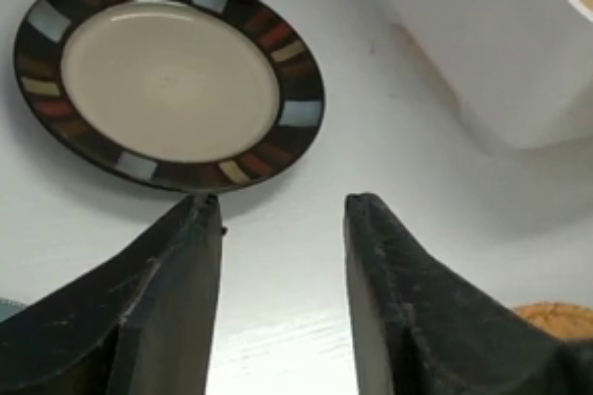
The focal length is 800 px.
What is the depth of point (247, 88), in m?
0.593
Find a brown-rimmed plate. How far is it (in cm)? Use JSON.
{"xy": [162, 74], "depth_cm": 57.7}
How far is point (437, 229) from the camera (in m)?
0.576
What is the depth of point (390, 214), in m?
0.125
